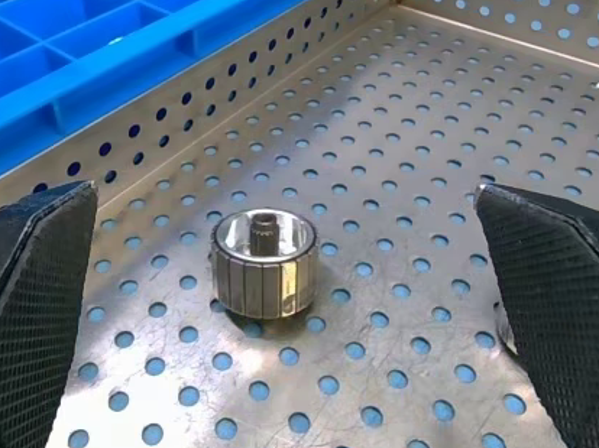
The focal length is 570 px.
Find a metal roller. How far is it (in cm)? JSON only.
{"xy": [264, 265], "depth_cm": 17.6}
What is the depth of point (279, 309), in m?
0.182
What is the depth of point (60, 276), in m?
0.080
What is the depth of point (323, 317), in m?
0.188
